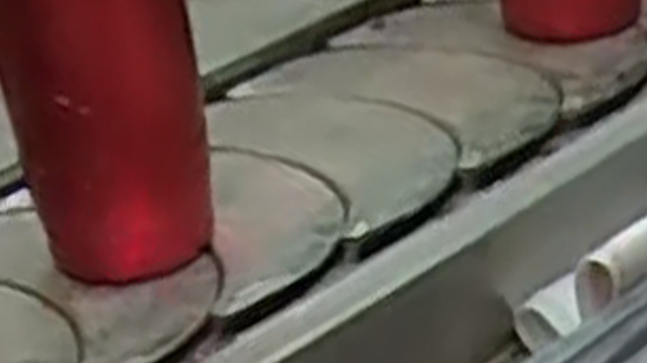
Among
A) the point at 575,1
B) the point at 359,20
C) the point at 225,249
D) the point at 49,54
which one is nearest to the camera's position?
the point at 49,54

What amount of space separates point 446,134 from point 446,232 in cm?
10.9

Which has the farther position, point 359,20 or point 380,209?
point 359,20

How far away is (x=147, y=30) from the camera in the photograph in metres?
0.674

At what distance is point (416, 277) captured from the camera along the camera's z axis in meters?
0.663

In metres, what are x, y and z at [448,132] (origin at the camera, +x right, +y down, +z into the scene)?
(0.062, -0.024, 0.807)

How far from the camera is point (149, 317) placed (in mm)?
668

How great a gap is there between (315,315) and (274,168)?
0.170 meters

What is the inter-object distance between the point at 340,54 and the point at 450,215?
214 mm

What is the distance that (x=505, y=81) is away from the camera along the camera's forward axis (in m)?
0.859

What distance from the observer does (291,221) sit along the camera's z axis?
29.35 inches

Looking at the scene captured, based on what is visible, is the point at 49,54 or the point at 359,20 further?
the point at 359,20

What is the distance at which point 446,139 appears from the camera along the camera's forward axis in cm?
79.9

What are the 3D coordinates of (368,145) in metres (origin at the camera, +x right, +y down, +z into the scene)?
(0.022, -0.018, 0.808)

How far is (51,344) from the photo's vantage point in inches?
25.86

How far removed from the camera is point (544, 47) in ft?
2.922

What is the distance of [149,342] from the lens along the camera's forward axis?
0.656 m

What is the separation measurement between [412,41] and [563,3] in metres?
0.101

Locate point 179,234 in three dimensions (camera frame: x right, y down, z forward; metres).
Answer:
(-0.064, 0.023, 0.709)

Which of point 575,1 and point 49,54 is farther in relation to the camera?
point 575,1

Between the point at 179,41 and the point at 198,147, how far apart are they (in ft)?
0.160

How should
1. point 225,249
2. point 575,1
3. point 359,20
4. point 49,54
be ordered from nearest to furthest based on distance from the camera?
point 49,54 < point 225,249 < point 575,1 < point 359,20

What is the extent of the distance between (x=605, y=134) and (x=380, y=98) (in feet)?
0.440
